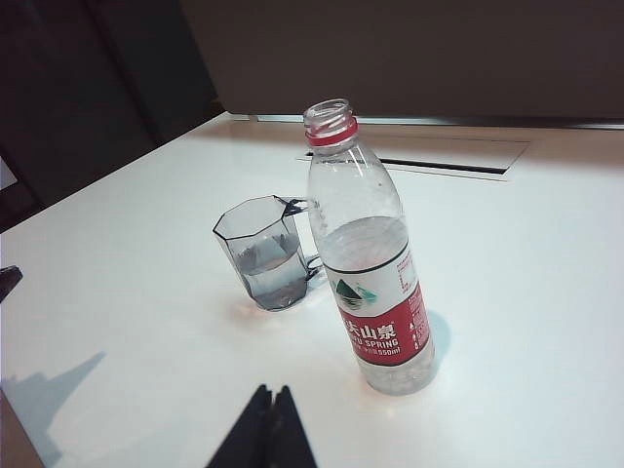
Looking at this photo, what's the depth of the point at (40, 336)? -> Somewhere near 57.5cm.
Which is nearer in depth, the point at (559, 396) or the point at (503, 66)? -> The point at (559, 396), I think.
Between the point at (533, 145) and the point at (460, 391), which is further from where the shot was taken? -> The point at (533, 145) lies farther out.
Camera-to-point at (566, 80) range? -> Somewhere near 56.6cm.
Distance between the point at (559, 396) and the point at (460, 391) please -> About 6.6cm.
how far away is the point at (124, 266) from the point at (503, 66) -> Best guess: 61.1cm.
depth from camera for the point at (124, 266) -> Around 66.5cm.
